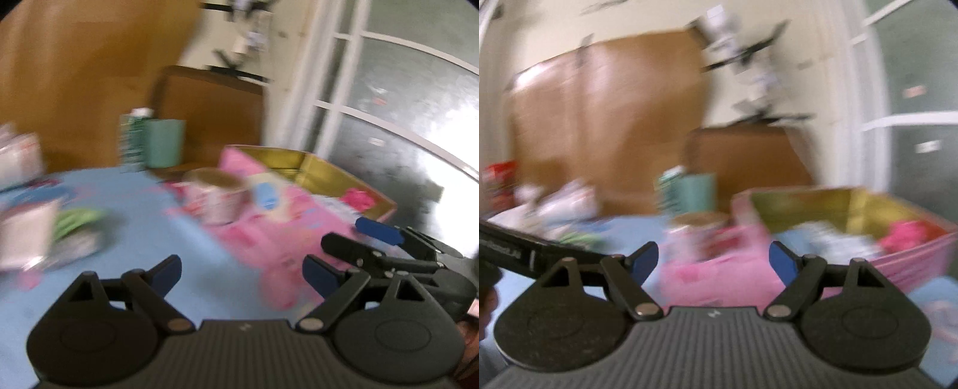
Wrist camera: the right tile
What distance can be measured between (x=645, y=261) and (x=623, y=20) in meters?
0.761

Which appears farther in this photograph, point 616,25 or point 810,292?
point 616,25

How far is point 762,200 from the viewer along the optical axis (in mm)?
459

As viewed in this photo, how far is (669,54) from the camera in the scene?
0.535 metres

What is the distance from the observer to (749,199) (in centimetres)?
45.4

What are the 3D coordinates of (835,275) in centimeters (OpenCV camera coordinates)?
(5.1, 3.6, 7.8)

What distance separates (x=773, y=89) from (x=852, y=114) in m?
0.266

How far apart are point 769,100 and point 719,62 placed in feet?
0.583

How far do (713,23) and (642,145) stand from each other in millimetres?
383

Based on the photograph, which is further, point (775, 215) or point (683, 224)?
point (775, 215)

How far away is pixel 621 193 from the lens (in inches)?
24.08

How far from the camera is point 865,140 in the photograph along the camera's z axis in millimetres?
514

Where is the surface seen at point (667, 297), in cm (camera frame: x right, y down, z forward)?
(-5.0, 11.9, 22.4)

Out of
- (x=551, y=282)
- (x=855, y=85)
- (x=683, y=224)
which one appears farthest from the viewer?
(x=855, y=85)

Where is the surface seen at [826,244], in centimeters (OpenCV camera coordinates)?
(14.1, 6.7, 24.2)

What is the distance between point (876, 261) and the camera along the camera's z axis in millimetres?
158

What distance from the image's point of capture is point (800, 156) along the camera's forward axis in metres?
0.580

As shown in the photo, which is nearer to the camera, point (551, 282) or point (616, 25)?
point (551, 282)

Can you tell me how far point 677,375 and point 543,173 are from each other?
81.1 centimetres

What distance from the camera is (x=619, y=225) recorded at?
0.480 m

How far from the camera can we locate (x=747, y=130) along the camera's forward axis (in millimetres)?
576

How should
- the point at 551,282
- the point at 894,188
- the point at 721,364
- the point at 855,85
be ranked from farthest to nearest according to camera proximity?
1. the point at 855,85
2. the point at 894,188
3. the point at 551,282
4. the point at 721,364

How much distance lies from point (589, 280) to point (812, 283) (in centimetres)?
8.7
